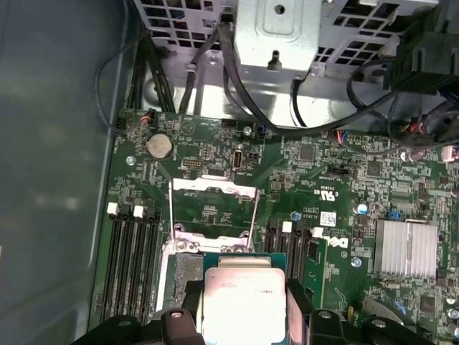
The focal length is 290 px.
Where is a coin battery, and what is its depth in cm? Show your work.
Position in the image: (158, 146)
Edges: (150, 137), (169, 156)
Span in the image = √((169 - 150)² + (156 - 137)²) = 27 px
Actual span ≈ 2.2 cm
Depth = focal length × actual span / span in the image = 290 × 2.2 / 27 = 23.6 cm
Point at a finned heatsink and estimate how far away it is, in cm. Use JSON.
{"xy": [408, 249], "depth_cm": 22.5}
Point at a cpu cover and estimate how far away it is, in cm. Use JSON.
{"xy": [199, 185], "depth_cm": 23.6}
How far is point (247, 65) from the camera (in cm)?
16.3
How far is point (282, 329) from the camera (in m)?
0.15
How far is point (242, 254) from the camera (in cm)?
15.6
